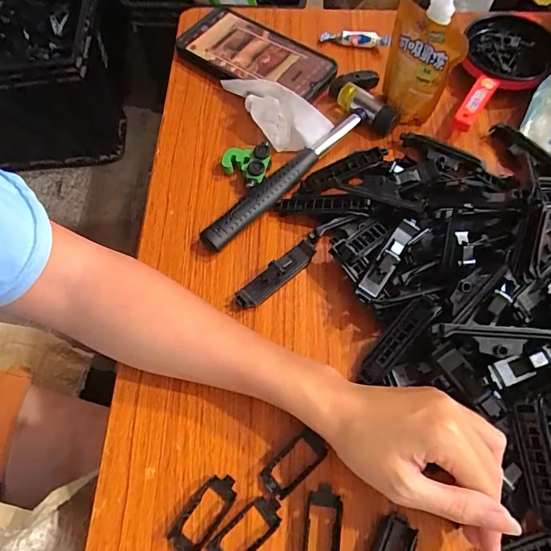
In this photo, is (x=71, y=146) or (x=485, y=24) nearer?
(x=485, y=24)

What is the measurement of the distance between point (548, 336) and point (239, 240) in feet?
0.773

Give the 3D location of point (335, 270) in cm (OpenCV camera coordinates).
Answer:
(4.9, -0.4, 35.9)

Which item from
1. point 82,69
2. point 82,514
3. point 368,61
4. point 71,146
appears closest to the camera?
point 82,514

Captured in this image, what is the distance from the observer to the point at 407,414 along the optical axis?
252mm

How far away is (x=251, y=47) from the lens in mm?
457

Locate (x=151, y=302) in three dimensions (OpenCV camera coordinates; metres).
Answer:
(-0.084, 0.018, 0.294)

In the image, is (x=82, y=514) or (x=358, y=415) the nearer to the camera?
(x=358, y=415)

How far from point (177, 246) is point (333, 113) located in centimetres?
21.6

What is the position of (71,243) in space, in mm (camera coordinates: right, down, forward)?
(-137, -22, 294)

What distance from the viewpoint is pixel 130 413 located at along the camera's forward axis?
31.2 centimetres

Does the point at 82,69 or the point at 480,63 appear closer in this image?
the point at 480,63

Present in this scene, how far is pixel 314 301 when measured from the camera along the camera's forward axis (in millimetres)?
350

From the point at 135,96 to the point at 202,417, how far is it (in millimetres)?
1238

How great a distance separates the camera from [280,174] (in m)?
0.383

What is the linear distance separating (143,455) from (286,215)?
217mm

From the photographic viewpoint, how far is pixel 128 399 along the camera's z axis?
31.6cm

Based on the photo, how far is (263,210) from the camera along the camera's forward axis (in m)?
0.374

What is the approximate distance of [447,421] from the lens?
0.240 m

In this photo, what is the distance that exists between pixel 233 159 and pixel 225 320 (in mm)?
166

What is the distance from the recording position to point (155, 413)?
311 mm

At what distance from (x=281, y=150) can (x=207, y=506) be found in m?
0.299

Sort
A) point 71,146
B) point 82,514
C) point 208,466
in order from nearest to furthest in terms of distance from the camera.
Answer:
point 208,466 < point 82,514 < point 71,146
